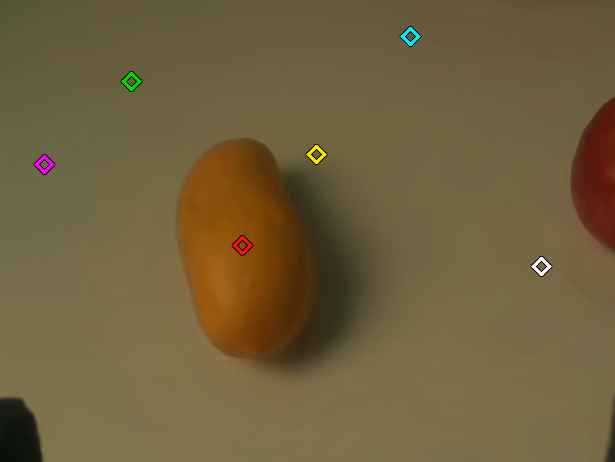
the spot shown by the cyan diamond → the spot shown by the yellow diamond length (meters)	0.11
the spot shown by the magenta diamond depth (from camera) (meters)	0.52
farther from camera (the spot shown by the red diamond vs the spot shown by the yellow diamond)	spot shown by the yellow diamond
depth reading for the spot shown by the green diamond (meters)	0.55
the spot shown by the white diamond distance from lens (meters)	0.45
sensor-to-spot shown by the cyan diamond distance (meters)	0.56
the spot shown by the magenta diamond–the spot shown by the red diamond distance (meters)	0.18
